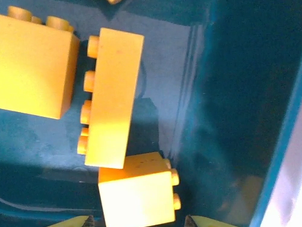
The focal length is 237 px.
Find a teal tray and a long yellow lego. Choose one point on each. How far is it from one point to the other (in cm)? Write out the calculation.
Teal tray: pixel (232, 83), depth ≈ 11.6 cm
Long yellow lego: pixel (111, 98), depth ≈ 10.9 cm
Gap across the image ≈ 5.9 cm
Depth gap = 11.6 − 10.9 = 0.7 cm
Straight-line distance = √(gap across the image² + depth gap²) = √(5.9² + 0.7²) = 5.9 cm
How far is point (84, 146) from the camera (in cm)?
11.7
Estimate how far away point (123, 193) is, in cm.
12.4
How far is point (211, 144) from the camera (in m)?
0.130
